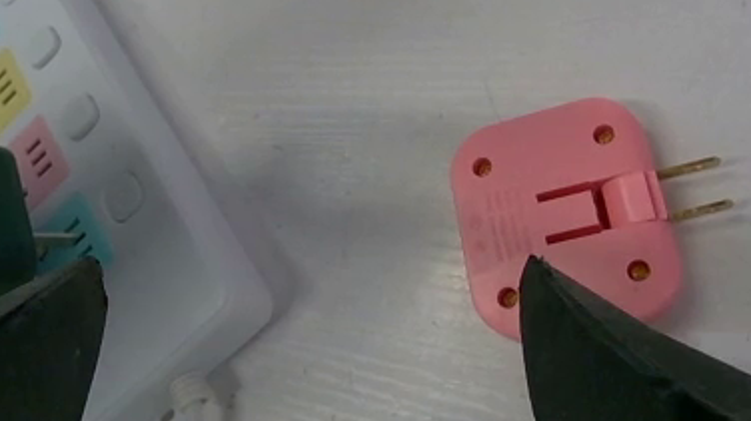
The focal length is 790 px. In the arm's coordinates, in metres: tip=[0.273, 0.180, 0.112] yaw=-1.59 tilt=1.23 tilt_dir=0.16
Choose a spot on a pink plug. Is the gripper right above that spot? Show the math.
Pink plug: pixel (556, 184)
Where the gripper would land: (478, 339)
Error right in the image: about 0.030 m
Error up in the image: about 0.041 m
Image right, in the arm's axes = (cos(yaw), sin(yaw)) = (cos(-1.59), sin(-1.59)) = (-0.019, -1.000)
Image up, in the arm's axes = (-sin(yaw), cos(yaw)) = (1.000, -0.019)
Move = error right * image right + error up * image up = 0.030 * (-0.019, -1.000) + 0.041 * (1.000, -0.019) = (0.040, -0.031) m
New position = tip + move = (0.273, 0.180) + (0.040, -0.031) = (0.313, 0.149) m
Distance to move = sqrt(0.040^2 + (-0.031)^2) = 0.051 m
Lined up (within 0.02 m)? 0.051 >= 0.02, so no
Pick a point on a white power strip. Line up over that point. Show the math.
White power strip: pixel (14, 44)
Where the gripper would land: (478, 339)
Error right in the image: about -0.179 m
Error up in the image: about 0.127 m
Image right, in the arm's axes = (cos(yaw), sin(yaw)) = (cos(-1.59), sin(-1.59)) = (-0.019, -1.000)
Image up, in the arm's axes = (-sin(yaw), cos(yaw)) = (1.000, -0.019)
Move = error right * image right + error up * image up = -0.179 * (-0.019, -1.000) + 0.127 * (1.000, -0.019) = (0.130, 0.177) m
New position = tip + move = (0.273, 0.180) + (0.130, 0.177) = (0.403, 0.357) m
Distance to move = sqrt(0.130^2 + 0.177^2) = 0.220 m
Lined up before the move (within 0.02 m)? 0.220 >= 0.02, so no
